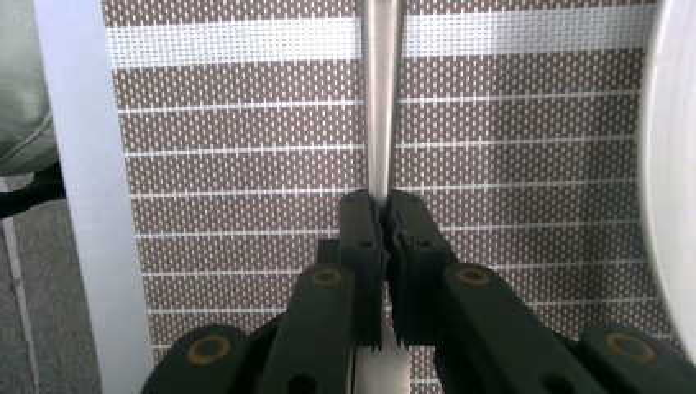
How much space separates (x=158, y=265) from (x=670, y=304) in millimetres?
134

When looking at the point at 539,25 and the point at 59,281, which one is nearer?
the point at 539,25

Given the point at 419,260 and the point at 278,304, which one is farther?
the point at 278,304

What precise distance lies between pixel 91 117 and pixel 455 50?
0.108 meters

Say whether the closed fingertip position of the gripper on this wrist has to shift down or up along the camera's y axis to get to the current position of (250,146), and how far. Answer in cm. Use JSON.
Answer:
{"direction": "up", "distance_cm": 2.1}

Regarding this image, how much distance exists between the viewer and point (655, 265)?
0.240 ft

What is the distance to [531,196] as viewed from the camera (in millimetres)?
106

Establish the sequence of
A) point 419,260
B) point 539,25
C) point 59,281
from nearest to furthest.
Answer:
1. point 419,260
2. point 539,25
3. point 59,281

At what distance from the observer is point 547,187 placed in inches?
4.17

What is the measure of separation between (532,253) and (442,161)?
0.041 meters

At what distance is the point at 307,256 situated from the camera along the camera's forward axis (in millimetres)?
111

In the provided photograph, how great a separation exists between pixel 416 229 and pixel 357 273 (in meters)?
0.016

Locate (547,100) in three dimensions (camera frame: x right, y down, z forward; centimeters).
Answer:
(5.7, -2.7, 10.2)

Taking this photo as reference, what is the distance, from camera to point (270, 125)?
0.342 feet

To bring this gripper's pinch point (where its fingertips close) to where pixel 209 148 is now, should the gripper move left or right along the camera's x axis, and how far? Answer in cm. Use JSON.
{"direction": "left", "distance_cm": 5.0}

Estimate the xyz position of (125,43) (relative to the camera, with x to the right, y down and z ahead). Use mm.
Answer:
(-63, -44, 101)

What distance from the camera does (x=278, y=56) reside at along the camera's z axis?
0.330ft

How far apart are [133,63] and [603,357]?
4.97 inches

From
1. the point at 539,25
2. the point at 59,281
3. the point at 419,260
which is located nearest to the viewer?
the point at 419,260

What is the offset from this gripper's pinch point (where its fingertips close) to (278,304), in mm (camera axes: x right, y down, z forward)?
(-31, 28, 2)

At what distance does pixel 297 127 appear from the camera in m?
0.104

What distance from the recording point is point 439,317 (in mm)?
72

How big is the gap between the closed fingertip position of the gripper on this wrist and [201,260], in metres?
0.057

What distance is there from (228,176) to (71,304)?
0.983m

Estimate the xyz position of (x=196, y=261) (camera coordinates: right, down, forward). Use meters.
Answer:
(-0.048, 0.021, 0.113)

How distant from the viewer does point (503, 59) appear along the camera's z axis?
100 millimetres

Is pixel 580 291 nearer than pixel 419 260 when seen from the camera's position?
No
